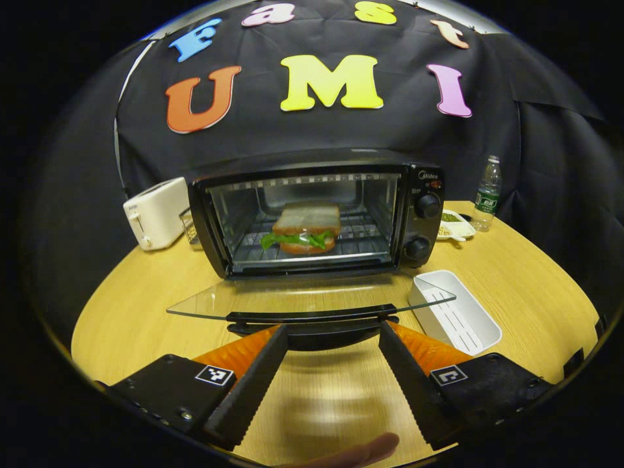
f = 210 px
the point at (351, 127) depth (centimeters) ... 55.7
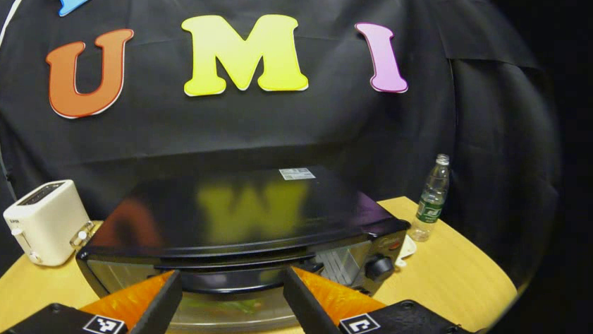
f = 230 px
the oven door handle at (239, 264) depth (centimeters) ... 14.4
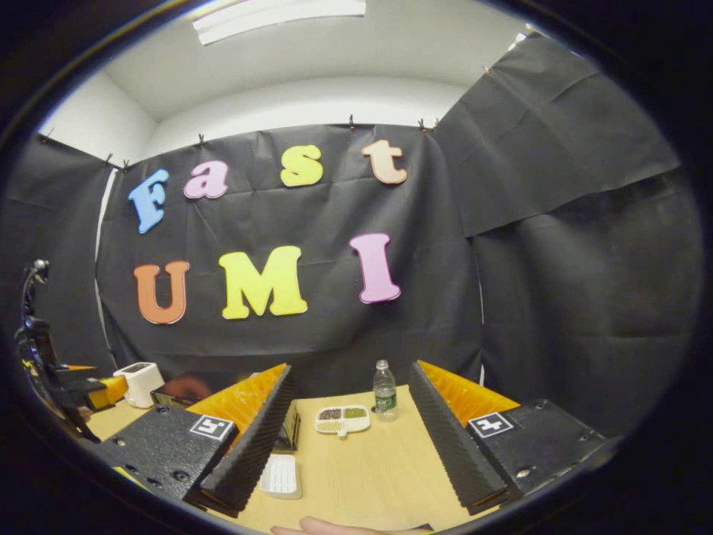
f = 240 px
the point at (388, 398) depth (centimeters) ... 56.0
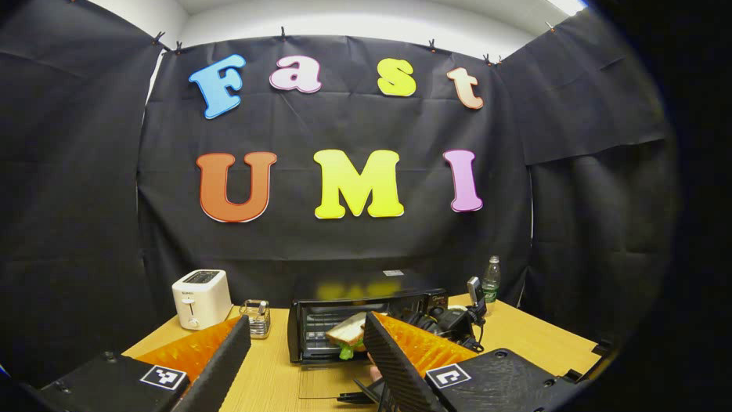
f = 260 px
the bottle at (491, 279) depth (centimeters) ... 62.0
